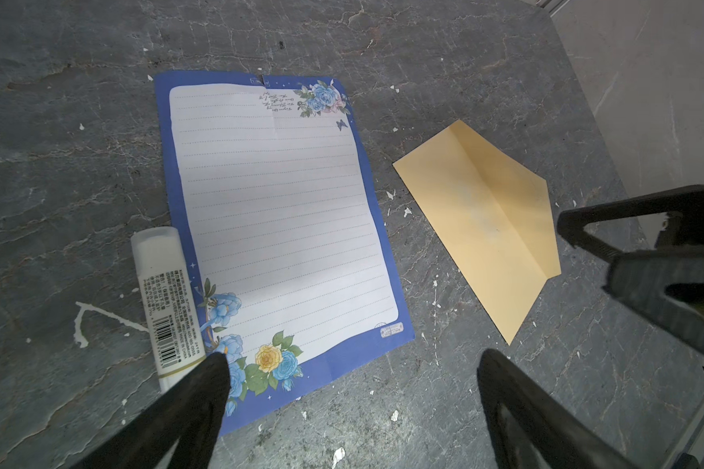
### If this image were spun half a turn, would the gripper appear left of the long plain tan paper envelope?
No.

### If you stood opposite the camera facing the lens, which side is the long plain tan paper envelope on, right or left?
Left.

